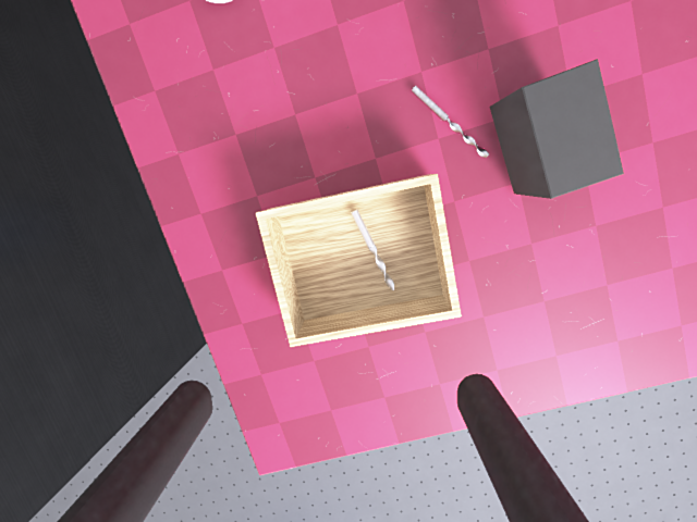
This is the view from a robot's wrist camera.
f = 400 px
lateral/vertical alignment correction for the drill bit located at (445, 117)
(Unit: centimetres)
7 right; 12 up
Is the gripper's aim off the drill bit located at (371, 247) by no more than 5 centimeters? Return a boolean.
True
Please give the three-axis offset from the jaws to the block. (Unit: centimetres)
12 right; 10 up; 12 forward
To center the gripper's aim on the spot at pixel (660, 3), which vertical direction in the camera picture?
up
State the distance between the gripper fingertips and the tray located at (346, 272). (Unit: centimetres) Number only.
19
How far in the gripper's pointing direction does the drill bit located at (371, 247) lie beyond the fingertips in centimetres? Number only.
18
